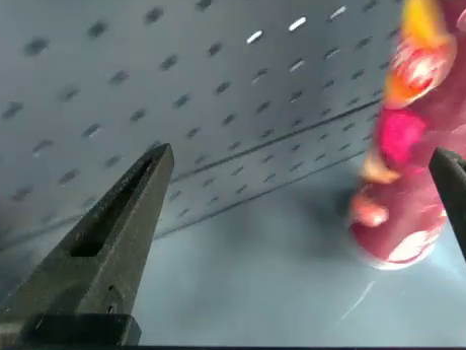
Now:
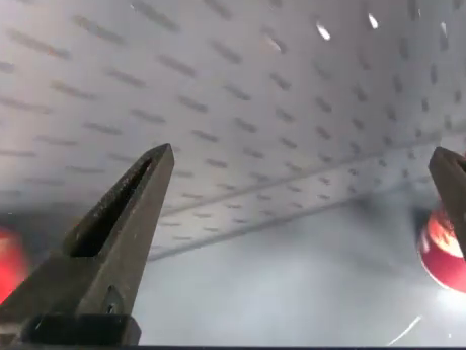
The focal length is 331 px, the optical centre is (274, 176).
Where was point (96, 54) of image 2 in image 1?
out of view
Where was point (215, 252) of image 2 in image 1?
[160, 247]
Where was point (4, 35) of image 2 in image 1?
out of view
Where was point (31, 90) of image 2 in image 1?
out of view
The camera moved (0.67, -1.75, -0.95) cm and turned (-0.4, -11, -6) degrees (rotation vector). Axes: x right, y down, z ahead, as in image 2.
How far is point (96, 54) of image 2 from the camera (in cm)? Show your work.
In image 1: out of view, so can't triangulate
Depth ≈ 14.5 cm
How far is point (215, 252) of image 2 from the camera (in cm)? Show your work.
In image 1: (160, 247)
Lens distortion: small
Corrected for the turn = (160, 247) rotated by (0.4, 11, 6) degrees = (221, 233)
Disparity in y = 233 − 252 = -19 px
Pixels from centre = 233 − 176 = 57 px
Depth = (focal length × move down − pixels from centre × move ahead) ÷ disparity = (331 × (-1.75) − 57 × (-0.95)) ÷ (-19) = (-579.25 − (-54.15)) ÷ (-19) = -525.1 ÷ (-19) = 27.6 cm
